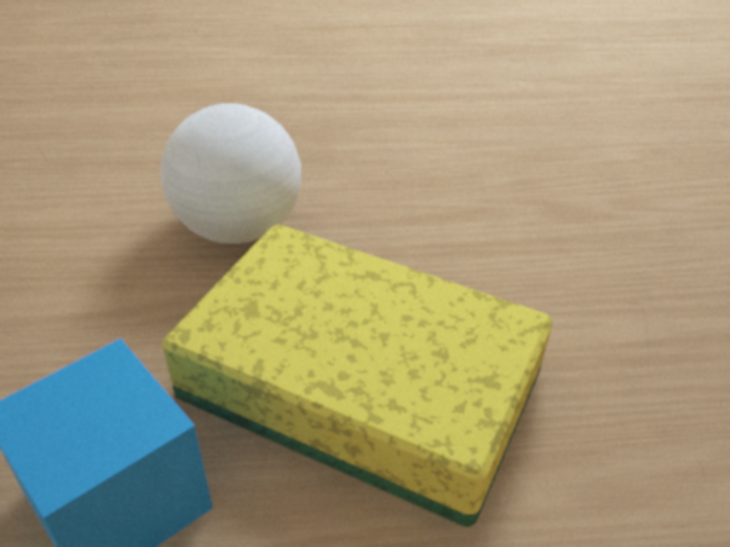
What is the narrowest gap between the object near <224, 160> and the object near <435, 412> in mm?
8 mm
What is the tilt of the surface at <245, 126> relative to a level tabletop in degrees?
21 degrees
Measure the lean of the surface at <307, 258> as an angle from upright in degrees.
90 degrees
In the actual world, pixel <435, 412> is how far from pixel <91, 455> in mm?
95 mm
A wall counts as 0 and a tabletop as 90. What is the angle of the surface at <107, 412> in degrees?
90 degrees
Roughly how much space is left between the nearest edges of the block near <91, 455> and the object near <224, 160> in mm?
77 mm
